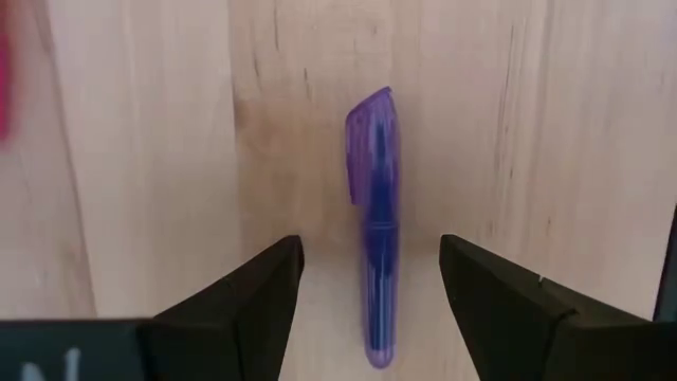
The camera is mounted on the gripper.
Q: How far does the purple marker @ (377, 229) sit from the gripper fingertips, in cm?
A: 1.7 cm
